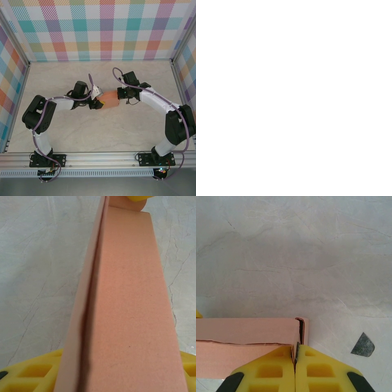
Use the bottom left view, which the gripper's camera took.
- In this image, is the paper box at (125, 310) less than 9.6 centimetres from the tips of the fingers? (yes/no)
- yes
